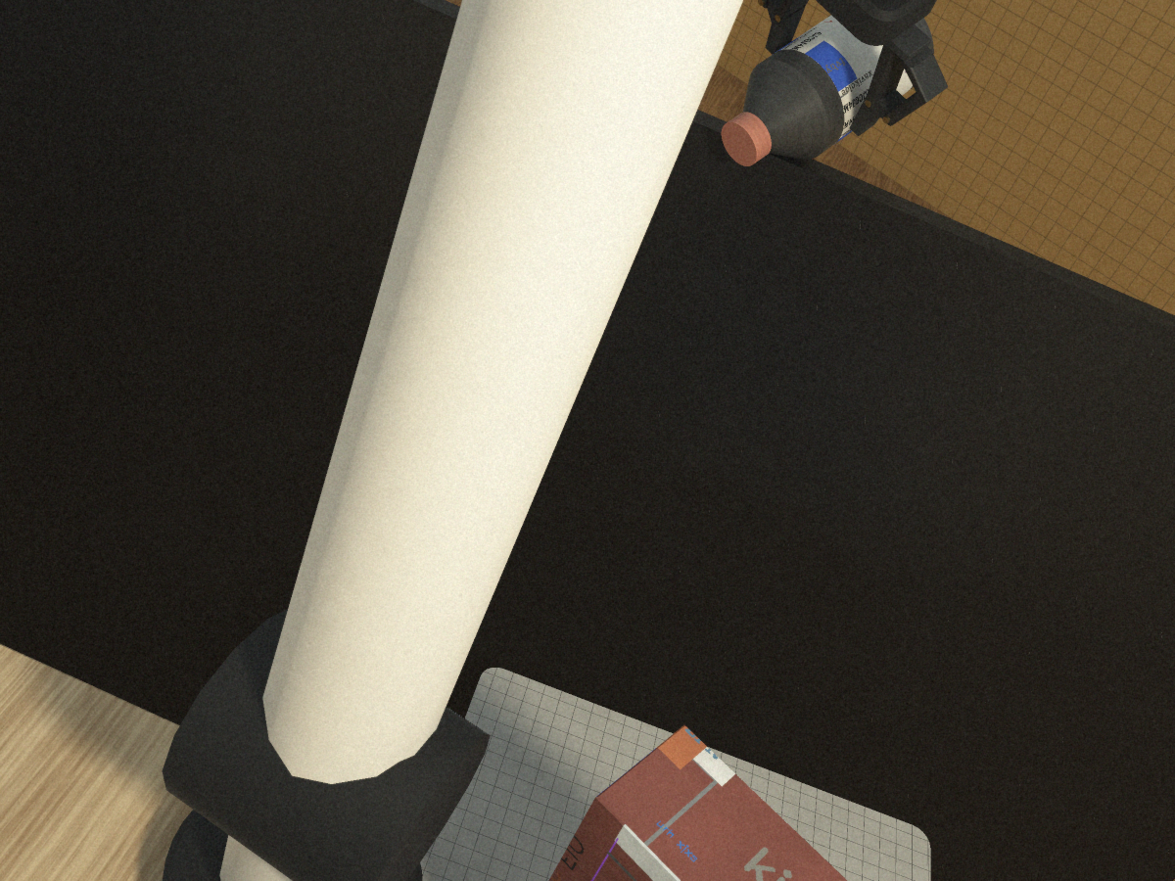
Query: How do the bottle at (806, 95) and point (247, 864) compare, which is closer to the camera?
Result: Point (247, 864).
Query: For this image, determine the depth of point (52, 197). Roughly is fine. Say it as you would aloud.
Result: Ninety-six centimetres.
Query: Quick one: point (328, 618) or point (8, 593), which is farther out from the camera?
Result: Point (8, 593).
Query: What distance is there between the bottle at (806, 95) and point (378, 619)? Roughly is fine. Say it as you would aloud.
Result: Forty-four centimetres.
Query: So how far away from us is point (2, 543) in this picture? Roughly is fine. Say it as you would aloud.
Result: One hundred twenty-three centimetres.
